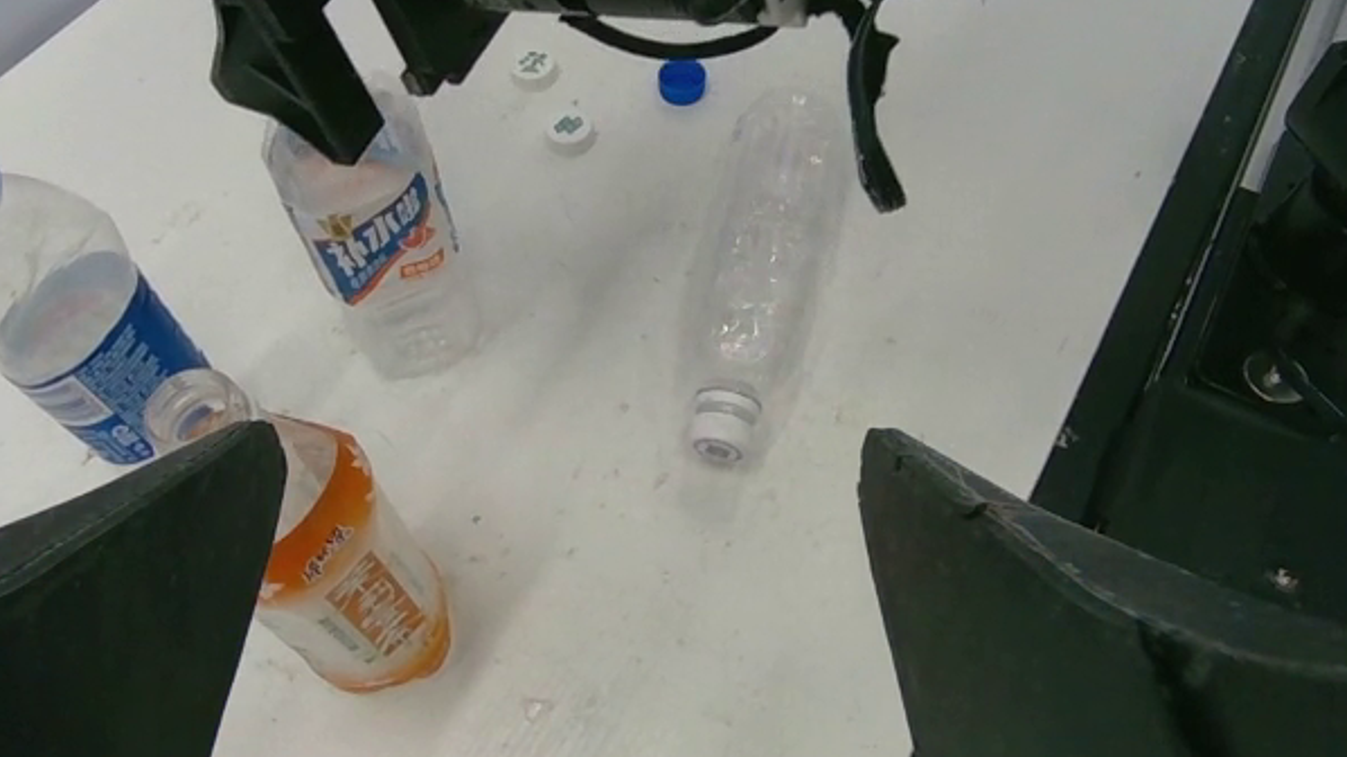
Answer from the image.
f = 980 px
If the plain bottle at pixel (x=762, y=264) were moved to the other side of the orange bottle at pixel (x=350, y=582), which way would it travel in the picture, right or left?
Left.

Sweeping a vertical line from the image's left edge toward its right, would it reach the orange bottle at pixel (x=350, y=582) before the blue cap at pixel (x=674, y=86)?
Yes.

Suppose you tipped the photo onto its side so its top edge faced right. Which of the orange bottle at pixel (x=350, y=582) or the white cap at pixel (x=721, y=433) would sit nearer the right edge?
The white cap.

